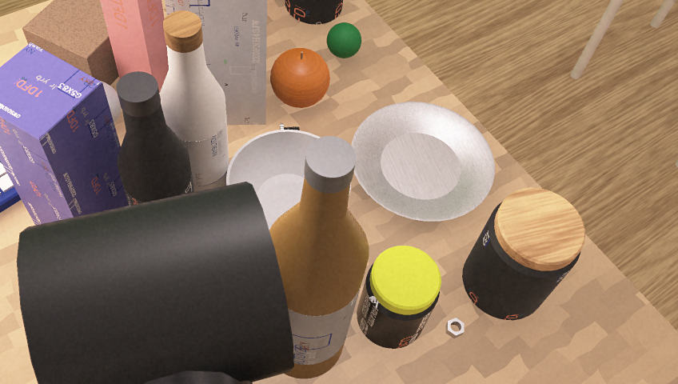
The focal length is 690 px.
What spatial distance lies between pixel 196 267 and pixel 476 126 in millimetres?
610

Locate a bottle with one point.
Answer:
(321, 258)

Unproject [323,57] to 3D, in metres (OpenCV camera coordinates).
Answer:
(-0.019, -0.167, 0.860)

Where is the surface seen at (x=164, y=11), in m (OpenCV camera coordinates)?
(-0.220, -0.227, 0.876)

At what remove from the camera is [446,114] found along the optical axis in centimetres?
80.8

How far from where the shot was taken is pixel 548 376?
665 millimetres

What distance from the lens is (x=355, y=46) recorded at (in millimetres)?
835

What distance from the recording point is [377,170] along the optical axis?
2.517ft

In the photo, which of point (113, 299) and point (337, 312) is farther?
point (337, 312)

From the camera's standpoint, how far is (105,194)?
2.110 ft

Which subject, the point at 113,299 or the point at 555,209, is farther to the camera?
the point at 555,209

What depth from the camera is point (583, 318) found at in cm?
70.2

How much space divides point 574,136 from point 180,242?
176.1 cm

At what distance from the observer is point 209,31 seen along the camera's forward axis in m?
0.666

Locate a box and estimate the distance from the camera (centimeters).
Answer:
(57, 138), 53.6 centimeters

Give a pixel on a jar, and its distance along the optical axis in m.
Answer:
(398, 297), 0.590 m

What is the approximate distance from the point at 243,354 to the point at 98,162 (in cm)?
38.6

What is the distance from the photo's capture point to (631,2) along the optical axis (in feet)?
7.202

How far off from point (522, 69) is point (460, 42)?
0.196 m

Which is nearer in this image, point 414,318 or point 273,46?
point 414,318
